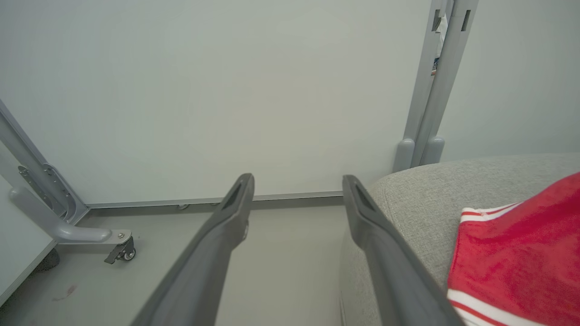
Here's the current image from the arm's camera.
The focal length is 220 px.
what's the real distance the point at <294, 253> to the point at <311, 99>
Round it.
Somewhere around 39 centimeters.
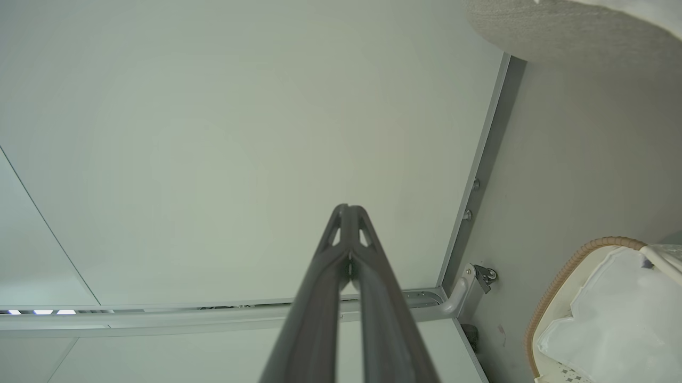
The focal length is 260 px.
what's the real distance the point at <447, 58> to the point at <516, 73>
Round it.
Somewhere around 21 centimeters.
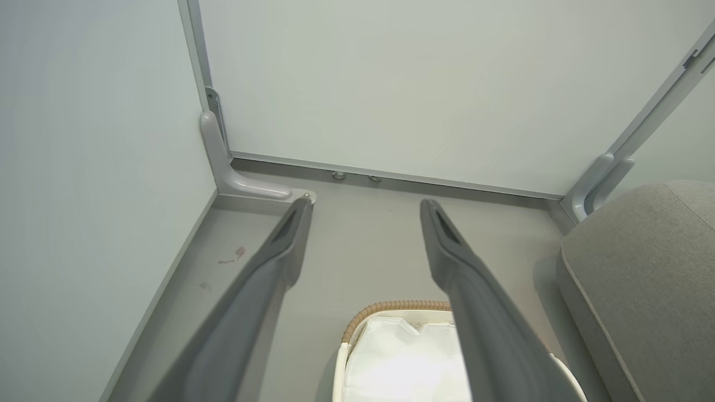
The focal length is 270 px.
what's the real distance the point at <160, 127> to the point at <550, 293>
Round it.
Somewhere around 83 centimeters.
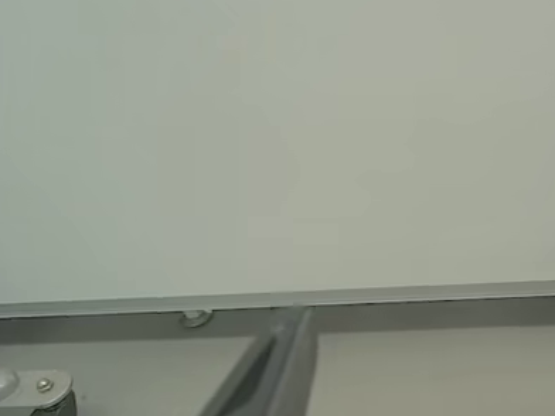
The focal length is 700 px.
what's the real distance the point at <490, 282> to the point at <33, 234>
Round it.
Somewhere around 48 centimeters.
